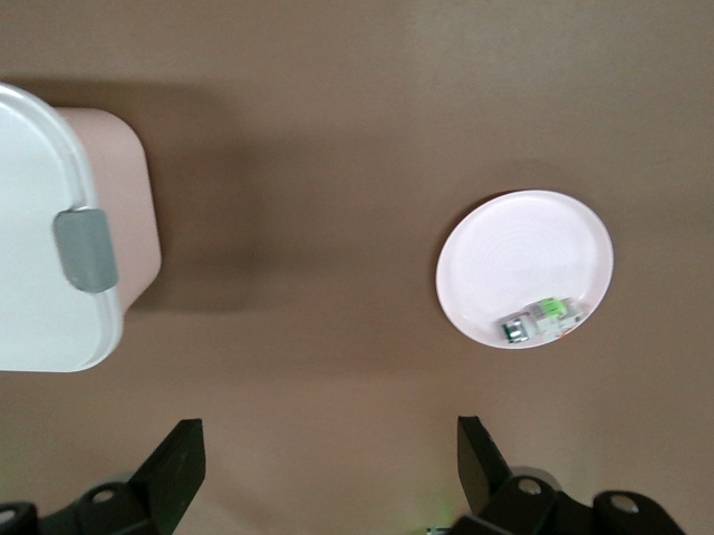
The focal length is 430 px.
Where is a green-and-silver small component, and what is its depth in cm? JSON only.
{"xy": [541, 318], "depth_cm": 46.4}
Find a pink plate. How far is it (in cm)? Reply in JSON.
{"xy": [526, 256], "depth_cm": 46.8}
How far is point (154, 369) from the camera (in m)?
0.556
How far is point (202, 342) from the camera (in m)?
0.536
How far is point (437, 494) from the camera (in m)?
0.613
